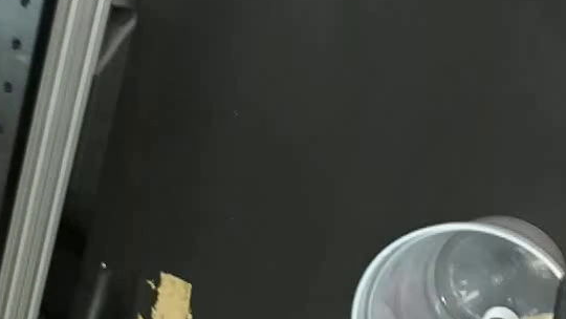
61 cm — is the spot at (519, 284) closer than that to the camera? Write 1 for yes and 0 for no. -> 1
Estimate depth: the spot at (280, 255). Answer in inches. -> About 18.5 in.
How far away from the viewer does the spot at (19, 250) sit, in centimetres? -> Depth: 47.2 cm.
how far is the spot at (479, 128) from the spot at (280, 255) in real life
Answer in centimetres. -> I get 13.7 cm.
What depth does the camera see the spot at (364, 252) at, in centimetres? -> It's 45.1 cm away.
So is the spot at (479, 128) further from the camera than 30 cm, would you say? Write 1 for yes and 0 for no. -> 1
